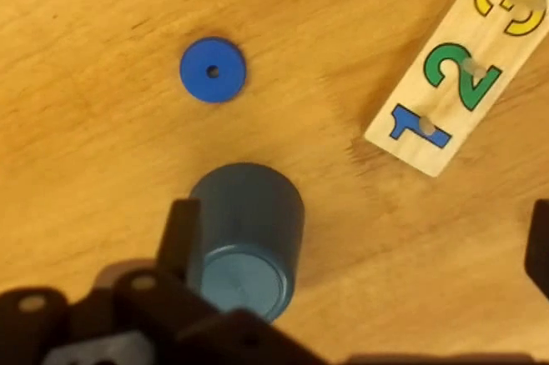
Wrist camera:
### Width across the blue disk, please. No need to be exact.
39 millimetres

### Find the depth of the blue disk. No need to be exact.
353 millimetres

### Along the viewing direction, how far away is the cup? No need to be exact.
334 millimetres

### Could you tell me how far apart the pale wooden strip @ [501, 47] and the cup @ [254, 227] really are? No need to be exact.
172 millimetres

